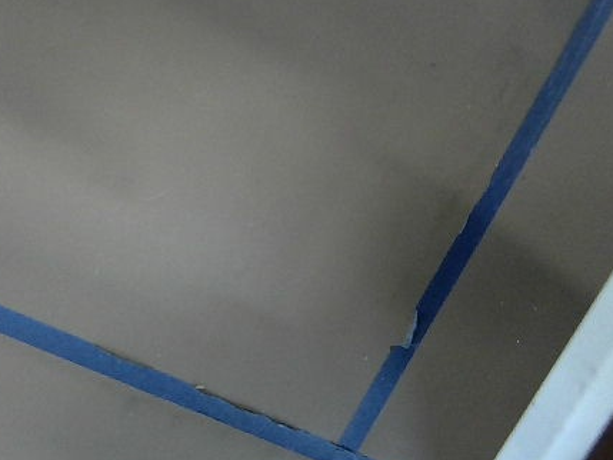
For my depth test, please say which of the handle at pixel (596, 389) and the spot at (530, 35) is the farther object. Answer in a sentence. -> As for the handle at pixel (596, 389) and the spot at (530, 35), the farther away is the spot at (530, 35).
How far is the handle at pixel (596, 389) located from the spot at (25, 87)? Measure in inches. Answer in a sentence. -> The distance of the handle at pixel (596, 389) from the spot at (25, 87) is about 7.7 inches.
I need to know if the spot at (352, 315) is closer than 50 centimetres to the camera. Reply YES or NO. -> YES
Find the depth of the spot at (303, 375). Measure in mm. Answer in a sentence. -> The depth of the spot at (303, 375) is 268 millimetres.
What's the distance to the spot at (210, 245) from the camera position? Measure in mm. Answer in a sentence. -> The spot at (210, 245) sits 248 millimetres from the camera.
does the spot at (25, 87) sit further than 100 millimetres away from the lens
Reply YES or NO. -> YES
